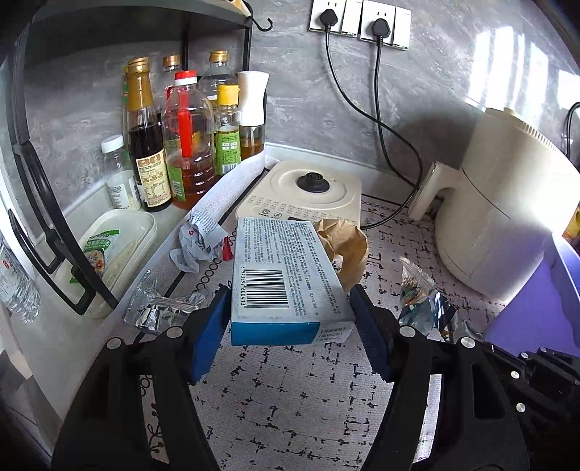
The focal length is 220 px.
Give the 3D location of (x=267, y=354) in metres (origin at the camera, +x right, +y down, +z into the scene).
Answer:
(-0.021, 0.117, 0.189)

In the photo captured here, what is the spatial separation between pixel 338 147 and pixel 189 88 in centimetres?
29.8

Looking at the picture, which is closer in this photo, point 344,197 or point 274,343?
point 274,343

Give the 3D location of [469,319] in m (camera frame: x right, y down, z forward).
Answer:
(0.255, 0.123, 0.221)

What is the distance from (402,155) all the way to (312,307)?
396 mm

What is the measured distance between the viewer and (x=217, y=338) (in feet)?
0.295

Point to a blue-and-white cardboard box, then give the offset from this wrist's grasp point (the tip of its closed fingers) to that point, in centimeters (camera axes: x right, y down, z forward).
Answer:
(283, 279), offset (-0.3, -0.9, -1.1)

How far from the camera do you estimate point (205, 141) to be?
0.293 meters

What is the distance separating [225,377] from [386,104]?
46.9cm

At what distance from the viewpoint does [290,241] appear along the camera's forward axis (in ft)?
0.495

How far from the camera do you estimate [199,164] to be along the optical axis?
0.991ft

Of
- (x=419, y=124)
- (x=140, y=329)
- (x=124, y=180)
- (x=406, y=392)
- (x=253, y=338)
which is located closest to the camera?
(x=406, y=392)

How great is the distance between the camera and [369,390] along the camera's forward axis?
0.537 ft

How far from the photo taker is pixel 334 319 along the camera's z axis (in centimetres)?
10.3

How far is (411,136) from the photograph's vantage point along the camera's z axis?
353mm

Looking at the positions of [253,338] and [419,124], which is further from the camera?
[419,124]

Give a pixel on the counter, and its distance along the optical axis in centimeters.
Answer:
(290, 399), 15.7 centimeters

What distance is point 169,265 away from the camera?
0.240 m

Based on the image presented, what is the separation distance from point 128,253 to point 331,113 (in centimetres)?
41.3
